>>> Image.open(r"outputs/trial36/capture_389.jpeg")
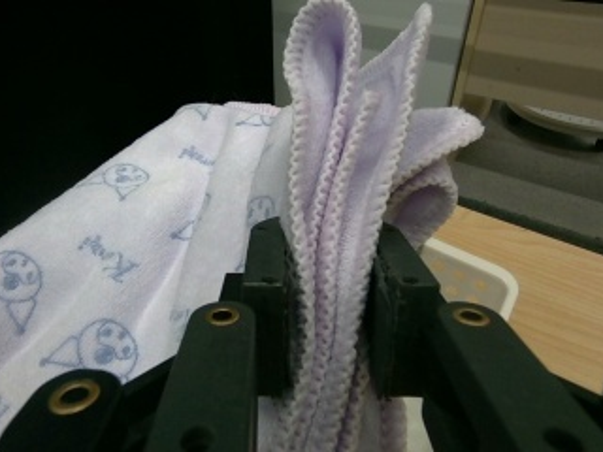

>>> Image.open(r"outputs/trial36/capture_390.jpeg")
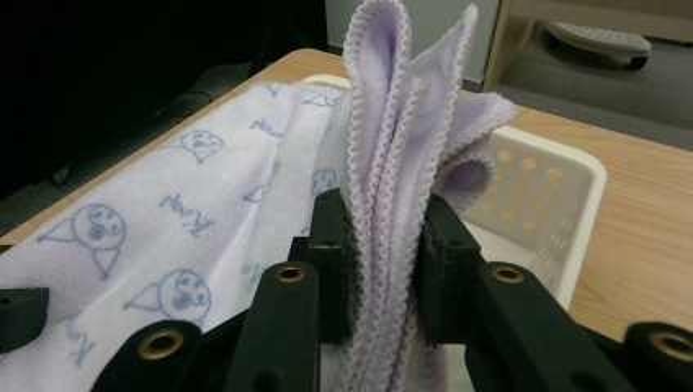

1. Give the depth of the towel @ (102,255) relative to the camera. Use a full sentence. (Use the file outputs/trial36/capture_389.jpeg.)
The camera depth at the towel @ (102,255) is 14.6 centimetres.
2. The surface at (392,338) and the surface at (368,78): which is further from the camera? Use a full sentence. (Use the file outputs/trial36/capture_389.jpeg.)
Comparing the surface at (368,78) and the surface at (392,338), the more distant object is the surface at (368,78).
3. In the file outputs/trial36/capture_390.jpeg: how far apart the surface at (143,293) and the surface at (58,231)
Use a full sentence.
The distance from the surface at (143,293) to the surface at (58,231) is 3.8 centimetres.
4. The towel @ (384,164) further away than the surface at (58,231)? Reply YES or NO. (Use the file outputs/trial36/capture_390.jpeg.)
NO.
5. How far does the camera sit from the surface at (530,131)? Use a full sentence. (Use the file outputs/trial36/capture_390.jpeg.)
The distance between the lens and the surface at (530,131) is 34.4 centimetres.
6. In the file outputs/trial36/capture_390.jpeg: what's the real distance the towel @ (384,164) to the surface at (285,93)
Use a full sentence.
The towel @ (384,164) and the surface at (285,93) sit about 11.3 centimetres from each other.
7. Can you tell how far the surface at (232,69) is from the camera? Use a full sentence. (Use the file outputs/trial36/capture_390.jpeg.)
The camera depth at the surface at (232,69) is 164.1 centimetres.
